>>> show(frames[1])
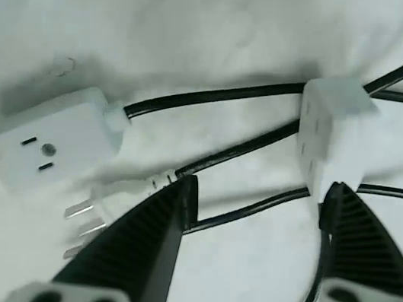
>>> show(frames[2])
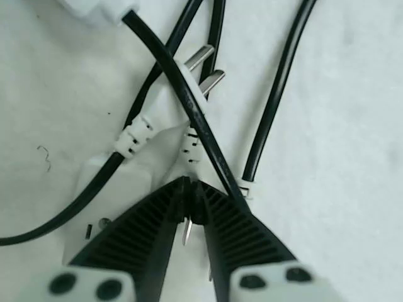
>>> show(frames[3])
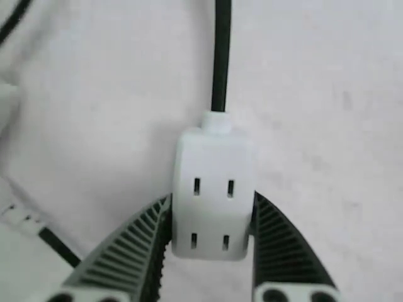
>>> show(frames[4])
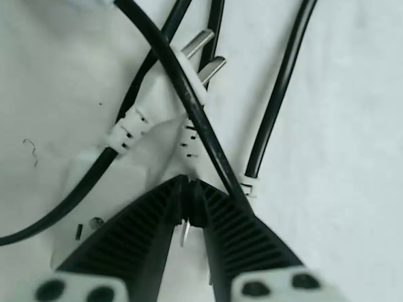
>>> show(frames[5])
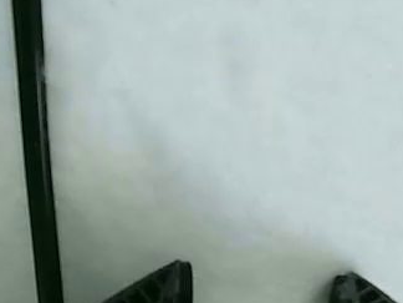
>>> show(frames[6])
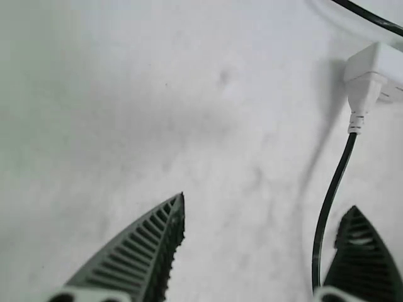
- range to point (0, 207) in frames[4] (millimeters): 132
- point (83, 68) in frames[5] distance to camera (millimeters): 133
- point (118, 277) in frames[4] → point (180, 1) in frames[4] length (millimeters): 95
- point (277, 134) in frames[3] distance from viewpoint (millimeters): 117
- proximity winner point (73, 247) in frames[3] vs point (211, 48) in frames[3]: point (211, 48) in frames[3]
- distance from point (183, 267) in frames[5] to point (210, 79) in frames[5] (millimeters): 45
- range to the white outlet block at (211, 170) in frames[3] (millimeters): 103
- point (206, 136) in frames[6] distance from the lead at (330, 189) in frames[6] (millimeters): 85
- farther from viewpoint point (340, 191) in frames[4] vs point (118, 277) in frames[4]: point (340, 191) in frames[4]
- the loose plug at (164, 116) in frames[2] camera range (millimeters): 111
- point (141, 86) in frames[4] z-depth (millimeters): 114
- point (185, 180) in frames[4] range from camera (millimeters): 125
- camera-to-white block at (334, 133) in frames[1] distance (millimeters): 124
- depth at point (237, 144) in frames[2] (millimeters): 128
